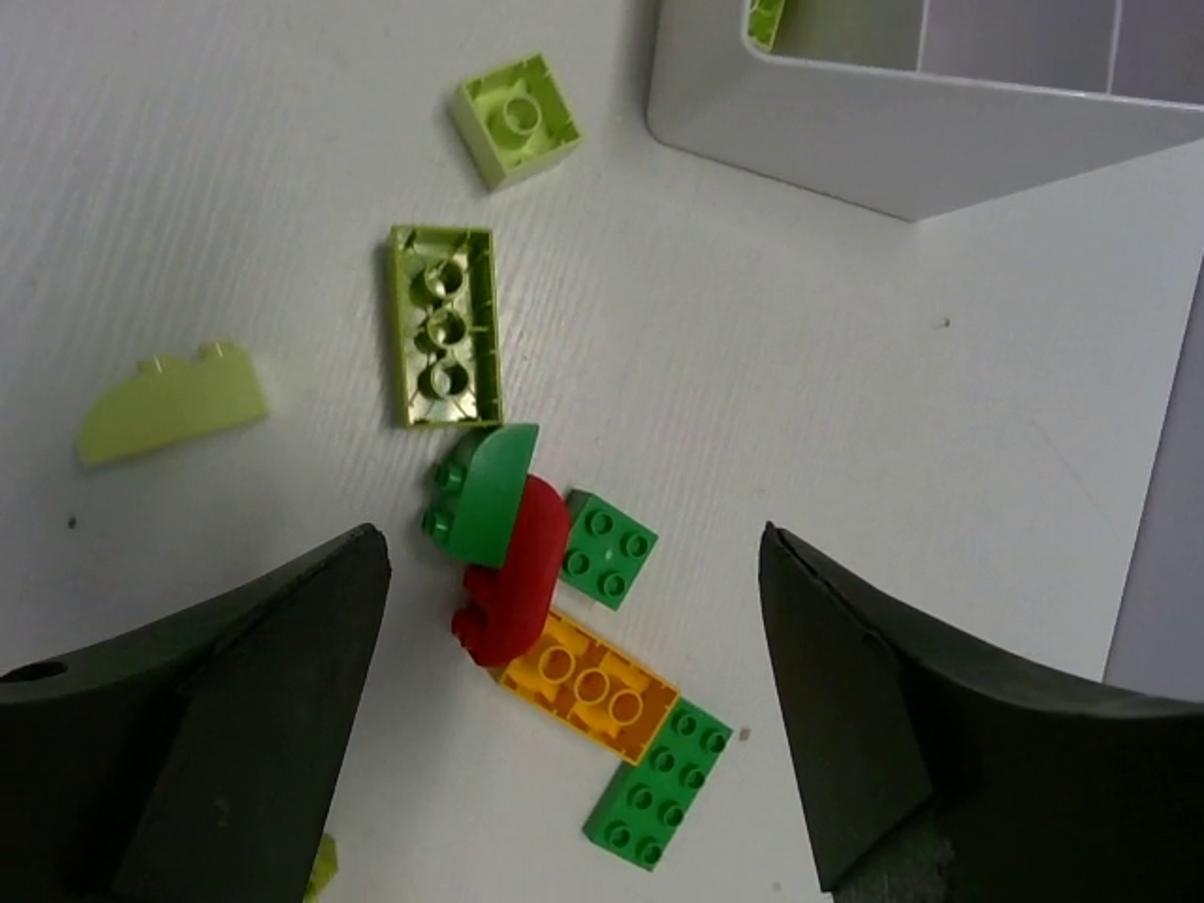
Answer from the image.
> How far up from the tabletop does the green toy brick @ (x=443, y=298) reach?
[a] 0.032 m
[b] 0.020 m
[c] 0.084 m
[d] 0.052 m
[b] 0.020 m
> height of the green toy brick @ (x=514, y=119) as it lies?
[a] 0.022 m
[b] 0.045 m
[a] 0.022 m
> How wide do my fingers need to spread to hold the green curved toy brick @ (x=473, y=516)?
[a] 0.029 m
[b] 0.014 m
[a] 0.029 m
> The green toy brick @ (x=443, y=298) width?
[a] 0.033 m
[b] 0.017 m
[a] 0.033 m
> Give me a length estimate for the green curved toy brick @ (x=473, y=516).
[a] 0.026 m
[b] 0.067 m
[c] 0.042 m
[c] 0.042 m
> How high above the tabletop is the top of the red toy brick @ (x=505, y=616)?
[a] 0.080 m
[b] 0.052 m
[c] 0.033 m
[c] 0.033 m
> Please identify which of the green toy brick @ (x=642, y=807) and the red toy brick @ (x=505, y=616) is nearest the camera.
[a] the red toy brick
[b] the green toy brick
[a] the red toy brick
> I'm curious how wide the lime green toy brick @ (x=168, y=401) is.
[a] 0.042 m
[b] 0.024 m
[b] 0.024 m
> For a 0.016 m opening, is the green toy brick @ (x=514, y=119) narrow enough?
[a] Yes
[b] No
[b] No
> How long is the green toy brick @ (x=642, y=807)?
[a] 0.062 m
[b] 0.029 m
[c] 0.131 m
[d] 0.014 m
[a] 0.062 m
